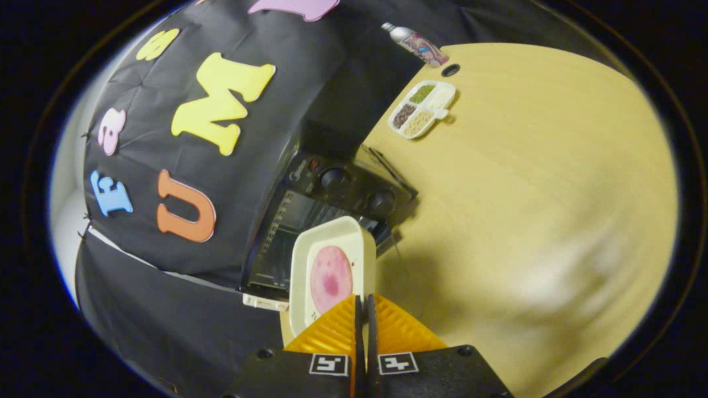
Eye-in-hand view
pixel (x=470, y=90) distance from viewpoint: 29 cm
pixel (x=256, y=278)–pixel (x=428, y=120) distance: 47 cm
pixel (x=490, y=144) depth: 23 cm
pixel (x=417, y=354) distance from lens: 6 cm
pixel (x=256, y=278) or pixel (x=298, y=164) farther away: Pixel (x=256, y=278)
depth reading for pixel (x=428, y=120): 34 cm
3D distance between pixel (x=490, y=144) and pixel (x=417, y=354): 28 cm
